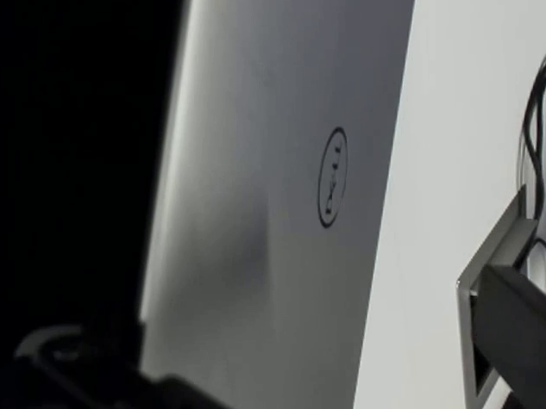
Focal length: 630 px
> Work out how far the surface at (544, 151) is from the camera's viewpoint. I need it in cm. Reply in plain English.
Relative to the camera, the surface at (544, 151) sits at a depth of 63.6 centimetres.
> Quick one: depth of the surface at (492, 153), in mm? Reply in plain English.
Along the camera's viewing axis, the surface at (492, 153) is 523 millimetres out.
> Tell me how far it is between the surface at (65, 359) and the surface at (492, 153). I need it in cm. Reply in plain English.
The direct distance between the surface at (65, 359) and the surface at (492, 153) works out to 46.8 centimetres.
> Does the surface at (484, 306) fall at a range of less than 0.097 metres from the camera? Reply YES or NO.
NO
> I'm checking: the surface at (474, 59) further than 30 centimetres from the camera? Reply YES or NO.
YES
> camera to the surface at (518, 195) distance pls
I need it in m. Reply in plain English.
The camera sees the surface at (518, 195) at a depth of 0.593 metres.
